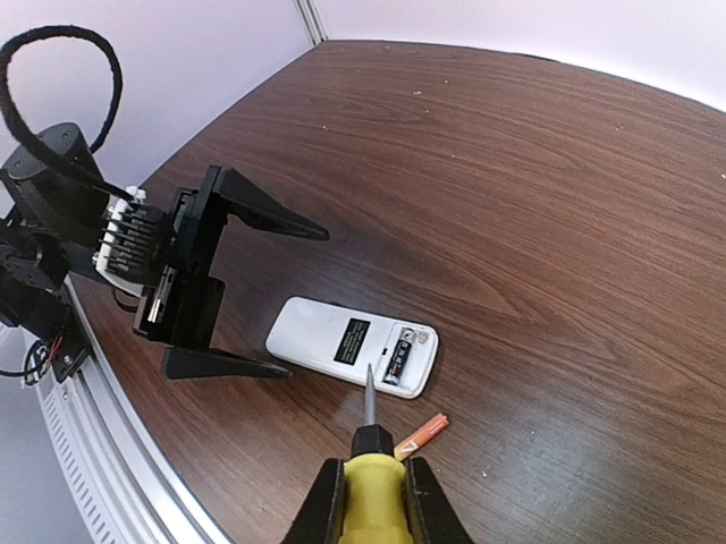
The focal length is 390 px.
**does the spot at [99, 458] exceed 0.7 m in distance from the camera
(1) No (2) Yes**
1

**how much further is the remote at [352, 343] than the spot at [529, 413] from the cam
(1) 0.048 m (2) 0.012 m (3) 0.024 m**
1

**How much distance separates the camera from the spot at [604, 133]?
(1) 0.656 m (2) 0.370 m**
2

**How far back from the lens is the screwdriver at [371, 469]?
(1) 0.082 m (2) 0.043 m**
1

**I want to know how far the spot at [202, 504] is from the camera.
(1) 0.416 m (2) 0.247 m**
2

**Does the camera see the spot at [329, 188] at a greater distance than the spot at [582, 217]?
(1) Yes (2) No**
1

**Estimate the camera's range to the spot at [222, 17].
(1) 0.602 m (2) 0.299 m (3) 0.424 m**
1

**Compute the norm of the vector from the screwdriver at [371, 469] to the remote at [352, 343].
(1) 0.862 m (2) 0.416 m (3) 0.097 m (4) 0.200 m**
4

